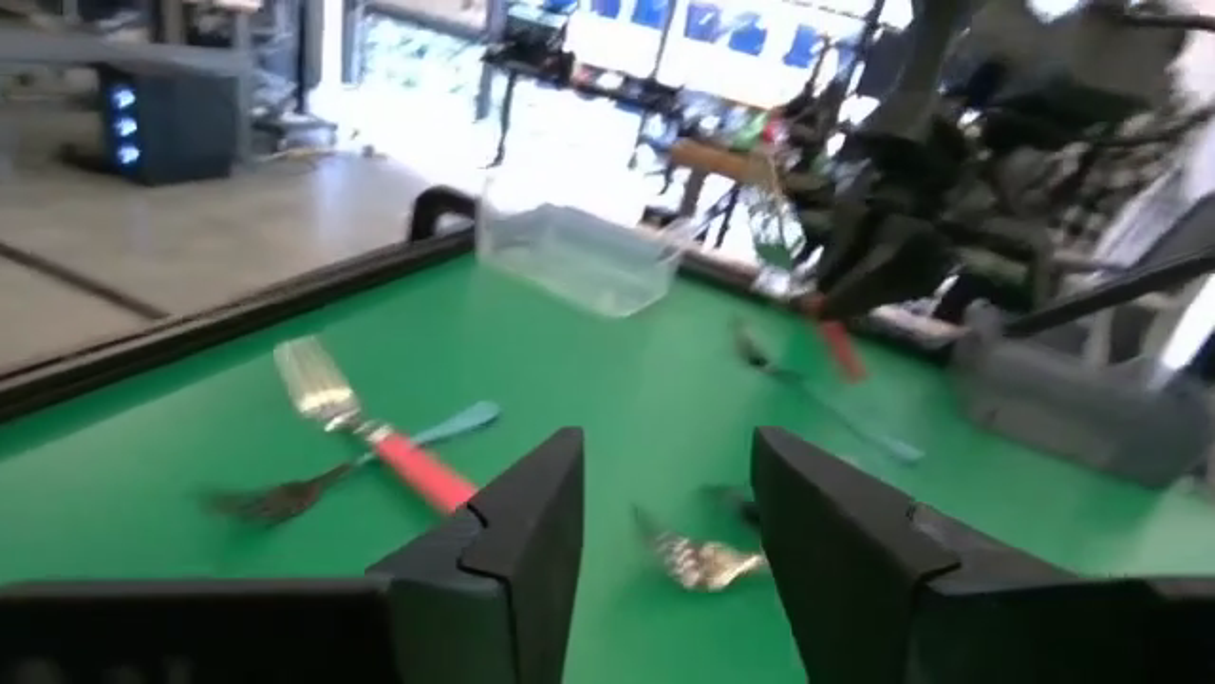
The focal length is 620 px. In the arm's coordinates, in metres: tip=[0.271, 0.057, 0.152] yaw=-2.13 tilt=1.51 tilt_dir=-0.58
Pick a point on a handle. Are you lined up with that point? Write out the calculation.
Handle: at (428, 475)
Where the gripper would land if it went straight down: below the picture
Offset right in the picture ~ -0.069 m
Offset up in the picture ~ 0.162 m
Picture right, in the arm's axes = (cos(yaw), sin(yaw)) = (cos(-2.13), sin(-2.13)) = (-0.531, -0.848)
Picture up, in the arm's axes = (-sin(yaw), cos(yaw)) = (0.848, -0.531)
Move = offset right * picture right + offset up * picture up = -0.069 * (-0.531, -0.848) + 0.162 * (0.848, -0.531) = (0.174, -0.028) m
Target = tip + move = (0.271, 0.057) + (0.174, -0.028) = (0.445, 0.029) m
Length of the move = sqrt(0.174**2 + (-0.028)**2) = 0.176 m
Lined up (within 0.02 m)? 0.176 >= 0.02, so no
